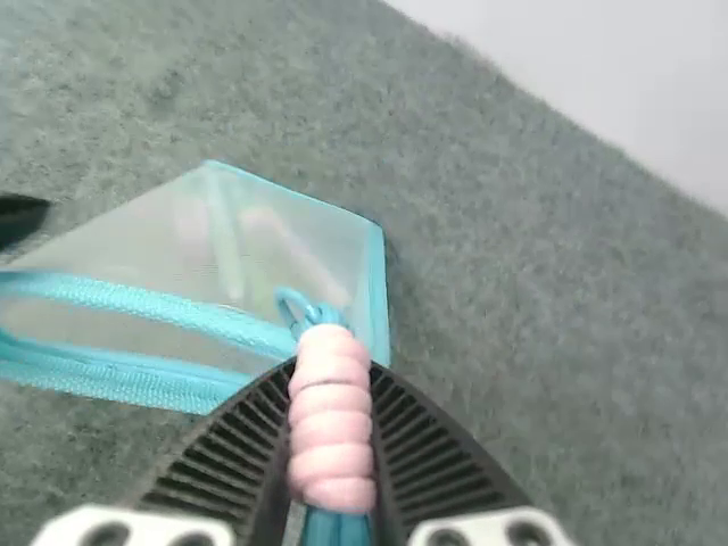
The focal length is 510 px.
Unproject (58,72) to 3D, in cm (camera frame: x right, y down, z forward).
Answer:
(-22.1, -14.1, 35.8)

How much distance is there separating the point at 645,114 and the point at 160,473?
0.449m

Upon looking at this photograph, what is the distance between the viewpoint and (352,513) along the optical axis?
96 millimetres

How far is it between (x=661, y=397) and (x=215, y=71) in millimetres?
401

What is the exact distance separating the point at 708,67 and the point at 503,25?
0.157 metres

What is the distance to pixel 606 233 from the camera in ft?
1.342

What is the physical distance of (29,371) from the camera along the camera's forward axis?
154 millimetres

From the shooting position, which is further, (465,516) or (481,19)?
(481,19)

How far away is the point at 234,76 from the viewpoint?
391mm

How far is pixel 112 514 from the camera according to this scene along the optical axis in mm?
73

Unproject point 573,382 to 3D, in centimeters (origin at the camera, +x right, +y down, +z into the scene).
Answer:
(13.6, 7.5, 35.2)

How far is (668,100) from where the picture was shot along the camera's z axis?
399mm

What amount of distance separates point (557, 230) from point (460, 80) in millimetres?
156

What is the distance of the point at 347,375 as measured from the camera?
114 mm

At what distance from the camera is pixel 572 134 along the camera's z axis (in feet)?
1.466

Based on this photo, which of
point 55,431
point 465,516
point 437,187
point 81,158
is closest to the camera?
point 465,516

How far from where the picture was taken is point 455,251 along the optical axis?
373 mm

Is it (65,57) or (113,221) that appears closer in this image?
(113,221)

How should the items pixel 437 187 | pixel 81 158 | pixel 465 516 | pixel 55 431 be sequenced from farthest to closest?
pixel 437 187 → pixel 81 158 → pixel 55 431 → pixel 465 516

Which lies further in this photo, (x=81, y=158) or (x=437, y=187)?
(x=437, y=187)

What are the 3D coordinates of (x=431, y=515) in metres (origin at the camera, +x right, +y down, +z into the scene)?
(0.009, 0.040, 0.084)

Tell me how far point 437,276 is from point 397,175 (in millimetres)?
86

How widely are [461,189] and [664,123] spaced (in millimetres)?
176
